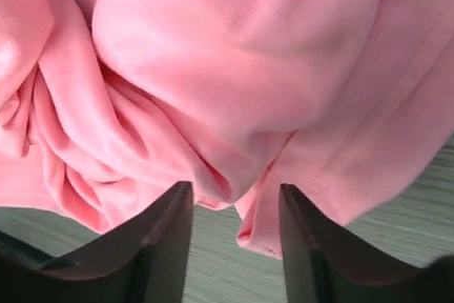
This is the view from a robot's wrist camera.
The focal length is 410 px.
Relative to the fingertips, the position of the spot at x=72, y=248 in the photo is lower.
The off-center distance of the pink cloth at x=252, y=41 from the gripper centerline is 0.6 centimeters right.
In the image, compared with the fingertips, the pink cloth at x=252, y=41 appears higher.
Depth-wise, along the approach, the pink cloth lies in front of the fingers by 2.4 centimeters.
